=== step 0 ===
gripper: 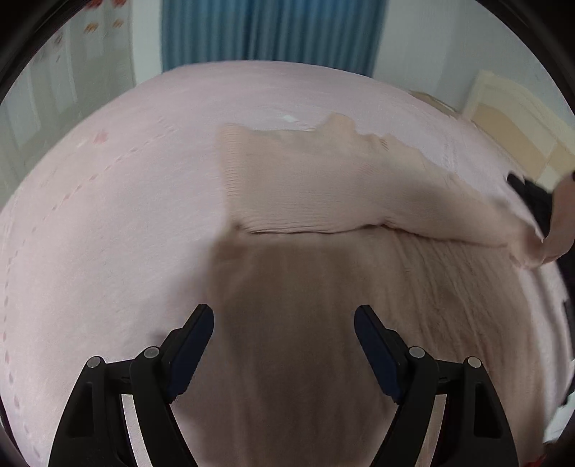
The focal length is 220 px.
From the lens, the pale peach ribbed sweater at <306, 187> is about 0.188 m away.
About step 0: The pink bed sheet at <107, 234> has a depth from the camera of 0.164 m.
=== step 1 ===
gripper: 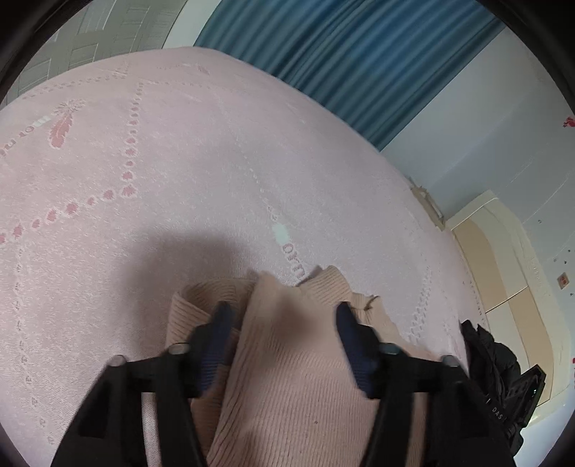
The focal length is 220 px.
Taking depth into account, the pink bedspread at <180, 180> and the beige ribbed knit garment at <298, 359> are 0.240 m apart.
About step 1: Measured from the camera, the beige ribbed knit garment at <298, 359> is 0.183 m away.
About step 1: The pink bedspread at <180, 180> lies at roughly 0.241 m from the camera.
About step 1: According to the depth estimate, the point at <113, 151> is 0.200 m from the camera.
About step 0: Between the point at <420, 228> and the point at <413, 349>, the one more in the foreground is the point at <413, 349>.
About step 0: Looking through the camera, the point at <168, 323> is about 0.127 m away.
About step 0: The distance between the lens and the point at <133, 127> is 0.315 m.
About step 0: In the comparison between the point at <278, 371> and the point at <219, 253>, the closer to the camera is the point at <278, 371>.
